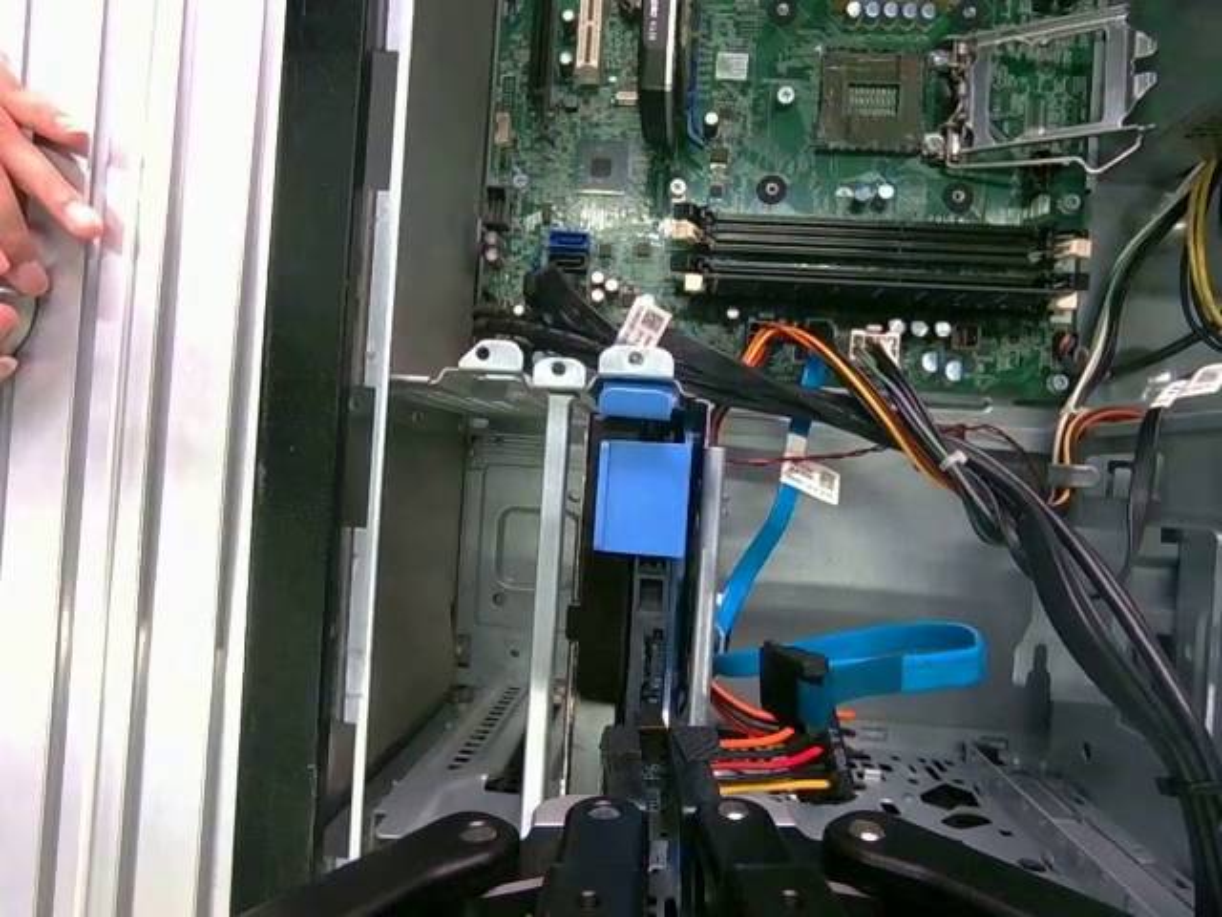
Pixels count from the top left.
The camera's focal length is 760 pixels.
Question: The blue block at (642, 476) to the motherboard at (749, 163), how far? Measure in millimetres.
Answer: Around 196 millimetres

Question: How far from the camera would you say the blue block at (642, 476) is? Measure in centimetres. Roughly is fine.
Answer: Around 18 centimetres

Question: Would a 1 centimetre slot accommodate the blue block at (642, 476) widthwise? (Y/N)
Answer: N

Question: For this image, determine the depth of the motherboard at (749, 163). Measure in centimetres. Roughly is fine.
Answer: Around 32 centimetres

